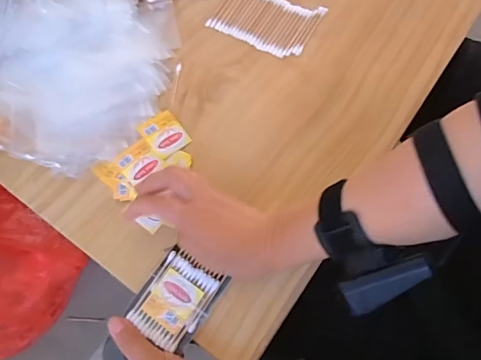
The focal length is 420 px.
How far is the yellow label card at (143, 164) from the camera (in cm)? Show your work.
Edges: (117, 177), (151, 146)
Real size ≈ 4.7 cm
Size in pixels = √((151 - 117)² + (177 - 146)²) = 46 px
Distance from the camera = focal length · real size / size in pixels = 420 · 4.7 / 46 = 42.9 cm
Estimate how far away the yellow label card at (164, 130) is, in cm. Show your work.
Edges: (151, 117), (176, 152)
Real size ≈ 4.5 cm
Size in pixels = √((176 - 151)² + (152 - 117)²) = 43 px
Distance from the camera = focal length · real size / size in pixels = 420 · 4.5 / 43 = 44.0 cm
